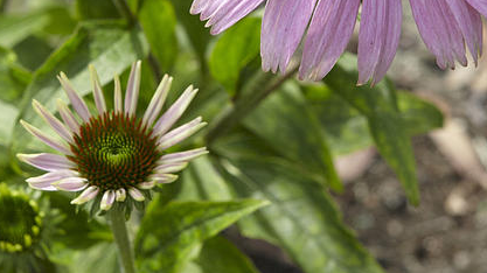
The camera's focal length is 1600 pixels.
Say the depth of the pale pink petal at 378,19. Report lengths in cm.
About 40 cm.
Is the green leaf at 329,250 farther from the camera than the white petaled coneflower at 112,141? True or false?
True.
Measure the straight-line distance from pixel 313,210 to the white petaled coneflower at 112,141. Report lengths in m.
About 0.12 m.
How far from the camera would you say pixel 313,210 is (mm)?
About 497 mm.
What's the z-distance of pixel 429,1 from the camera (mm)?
About 396 mm.
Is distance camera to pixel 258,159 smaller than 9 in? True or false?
False.
